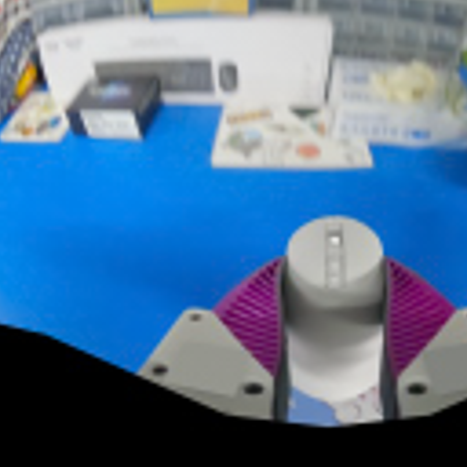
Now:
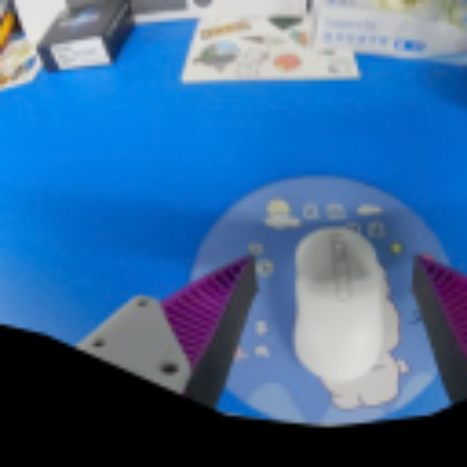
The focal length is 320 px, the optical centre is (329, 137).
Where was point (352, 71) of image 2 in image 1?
[366, 160]
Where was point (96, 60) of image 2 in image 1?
[127, 133]
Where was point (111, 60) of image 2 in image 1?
[141, 134]
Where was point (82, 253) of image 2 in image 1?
[115, 310]
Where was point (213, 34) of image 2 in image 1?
[238, 120]
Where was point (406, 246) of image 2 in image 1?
hidden
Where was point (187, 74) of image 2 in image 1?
[216, 157]
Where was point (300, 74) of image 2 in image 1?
[320, 163]
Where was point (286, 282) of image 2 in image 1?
hidden
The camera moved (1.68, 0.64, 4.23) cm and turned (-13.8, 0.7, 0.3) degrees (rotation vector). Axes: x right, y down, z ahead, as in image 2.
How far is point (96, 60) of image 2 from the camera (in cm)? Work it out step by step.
Match in image 1: (127, 133)
Lens distortion: too large to triangulate
Estimated depth ≈ 32.7 cm
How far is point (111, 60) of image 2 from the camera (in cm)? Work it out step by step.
Match in image 1: (141, 134)
Lens distortion: too large to triangulate
Estimated depth ≈ 33.8 cm
